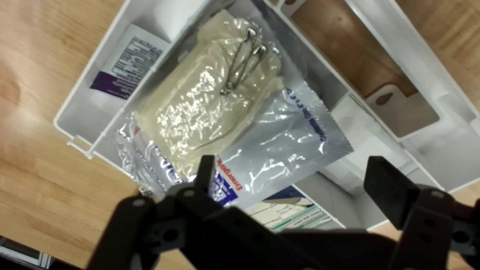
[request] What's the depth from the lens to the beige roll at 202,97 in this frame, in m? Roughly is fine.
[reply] 0.17 m
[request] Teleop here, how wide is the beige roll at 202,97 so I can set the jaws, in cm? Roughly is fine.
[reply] 6 cm
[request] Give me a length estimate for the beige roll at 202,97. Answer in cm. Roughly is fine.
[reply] 10 cm
